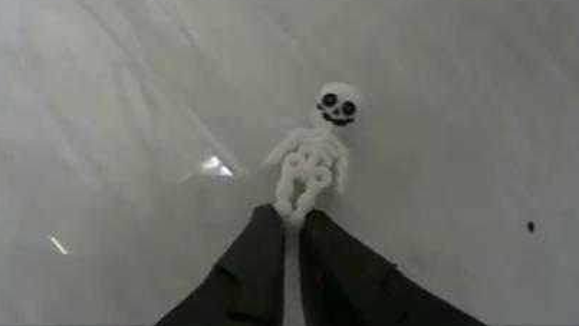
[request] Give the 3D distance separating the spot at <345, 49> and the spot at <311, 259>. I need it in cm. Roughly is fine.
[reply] 5 cm
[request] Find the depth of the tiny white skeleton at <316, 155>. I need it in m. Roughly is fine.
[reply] 0.11 m
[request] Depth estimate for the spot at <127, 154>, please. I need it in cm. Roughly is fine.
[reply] 10 cm
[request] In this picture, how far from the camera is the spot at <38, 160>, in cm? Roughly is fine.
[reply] 10 cm
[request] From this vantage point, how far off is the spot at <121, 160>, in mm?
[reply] 101 mm
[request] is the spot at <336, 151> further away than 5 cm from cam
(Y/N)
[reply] Y
